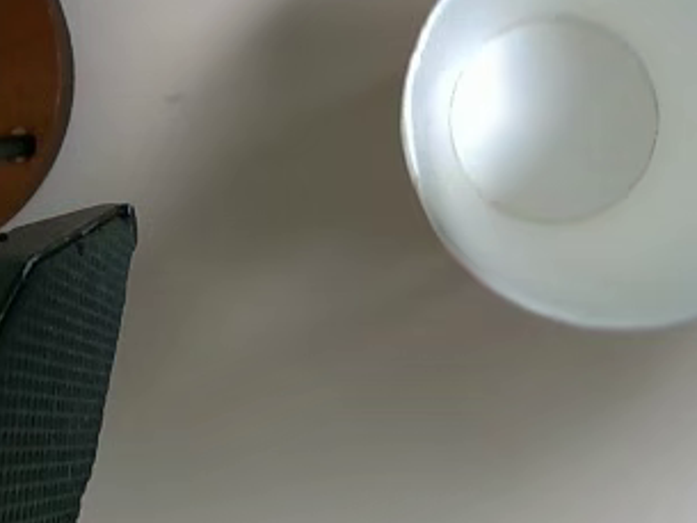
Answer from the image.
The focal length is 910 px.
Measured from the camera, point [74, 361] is 0.09 meters away.
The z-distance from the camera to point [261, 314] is 0.25 meters.
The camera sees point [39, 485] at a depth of 0.08 meters.
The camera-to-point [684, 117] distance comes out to 0.22 meters.
